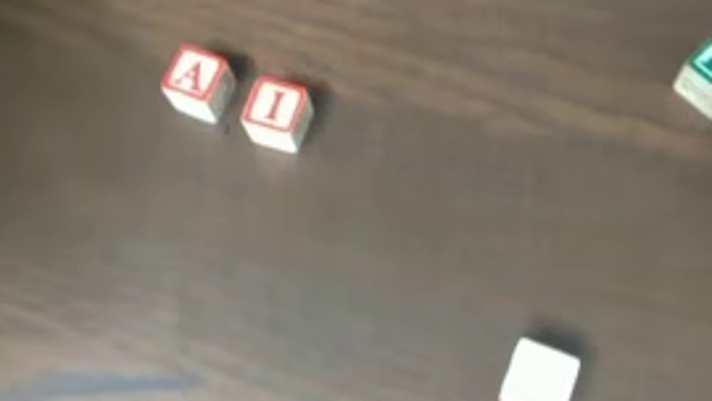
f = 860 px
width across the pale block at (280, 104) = 3.8 cm.
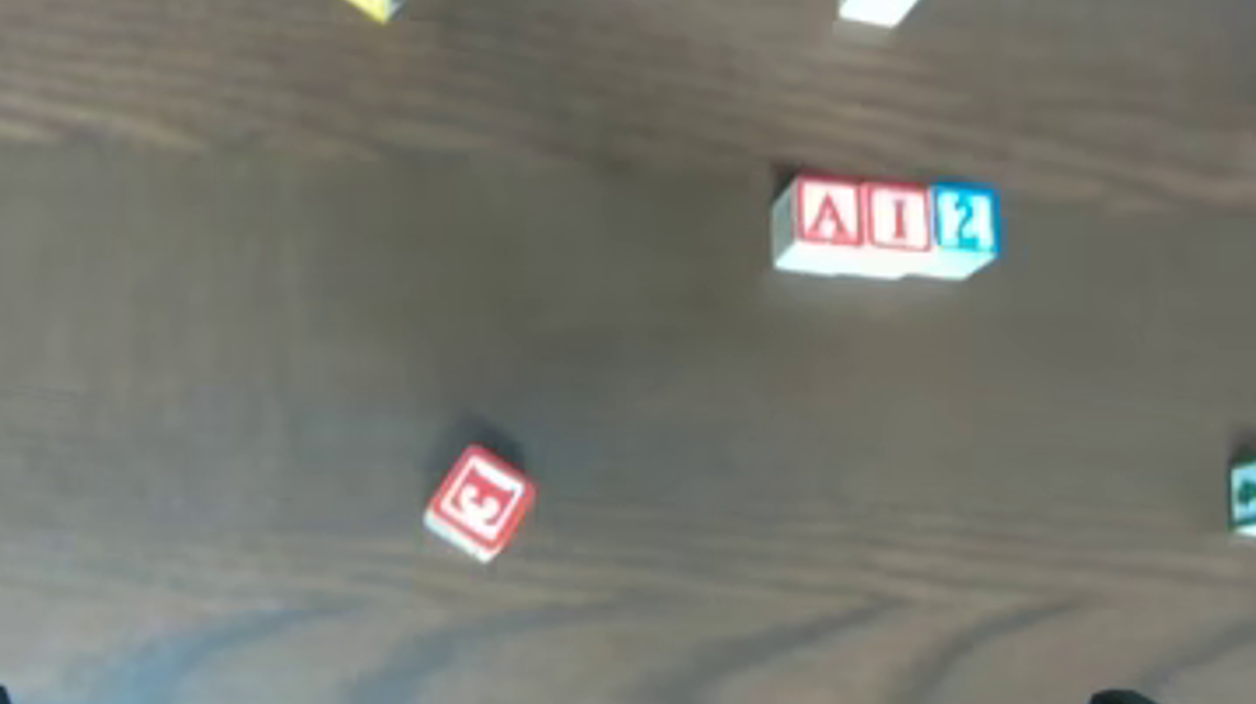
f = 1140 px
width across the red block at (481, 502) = 3.2 cm.
